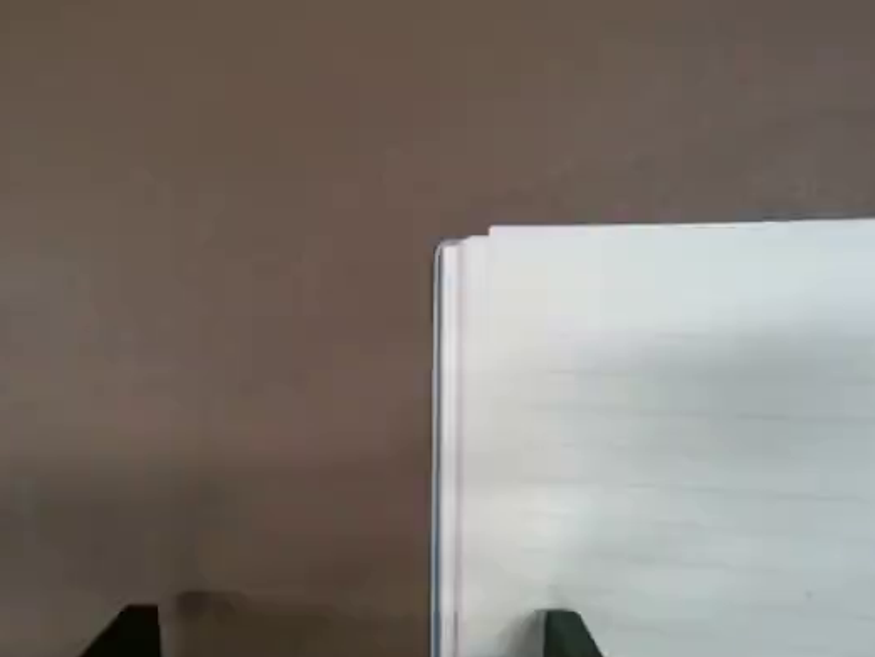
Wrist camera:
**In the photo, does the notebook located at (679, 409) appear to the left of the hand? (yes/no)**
No

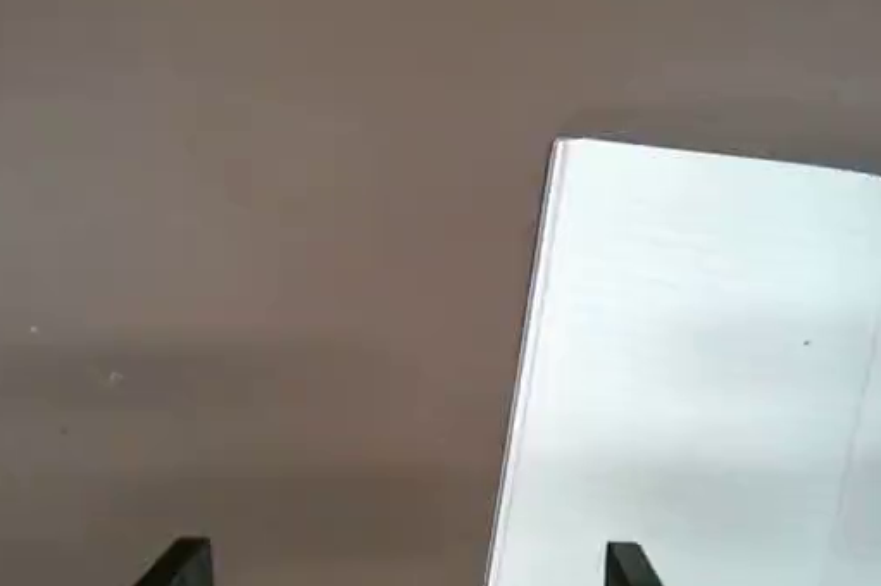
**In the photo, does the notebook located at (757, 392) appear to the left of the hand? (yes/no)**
No

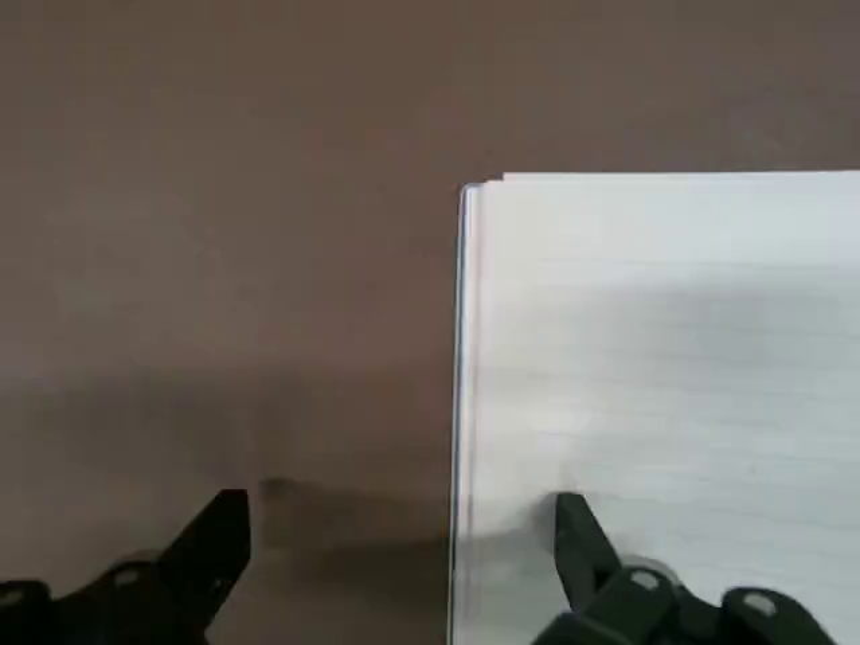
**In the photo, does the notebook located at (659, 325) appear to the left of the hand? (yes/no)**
No

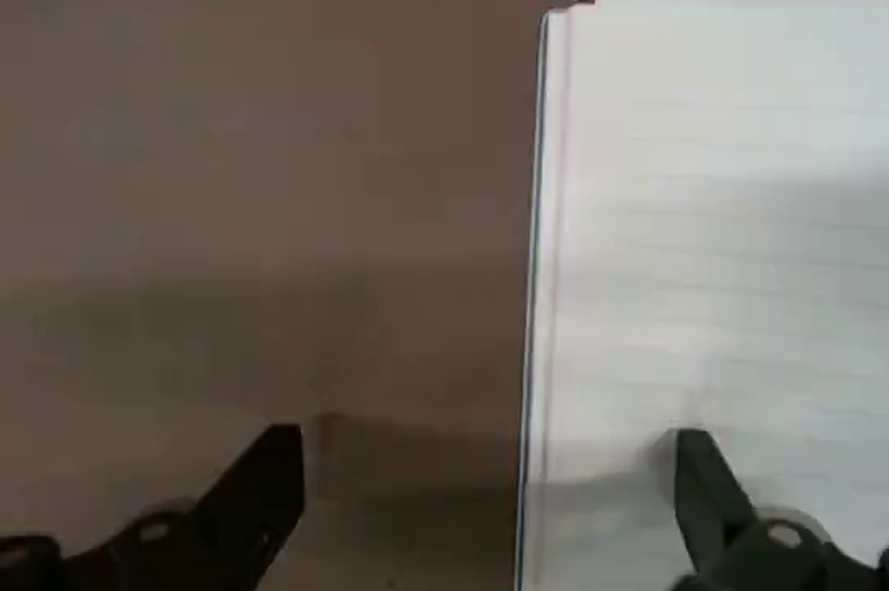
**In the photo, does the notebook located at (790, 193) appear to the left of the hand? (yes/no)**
No

